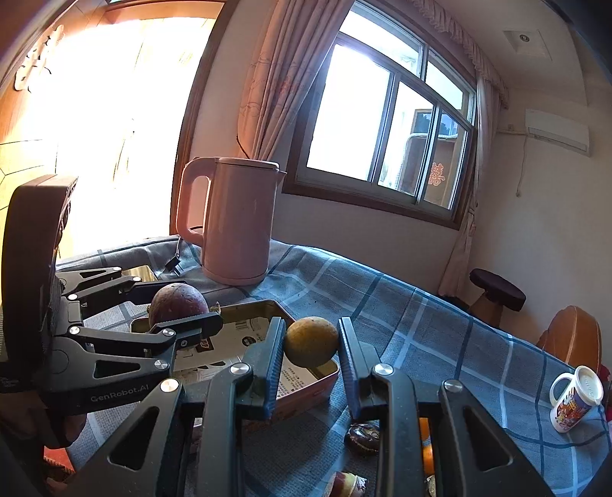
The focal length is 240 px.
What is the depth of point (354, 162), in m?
1.36
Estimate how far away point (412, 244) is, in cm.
176.1
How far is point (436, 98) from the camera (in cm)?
131.2
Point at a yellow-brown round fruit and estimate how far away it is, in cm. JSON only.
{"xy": [312, 341], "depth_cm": 10.2}
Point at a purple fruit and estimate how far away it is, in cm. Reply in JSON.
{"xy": [178, 302], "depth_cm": 14.3}
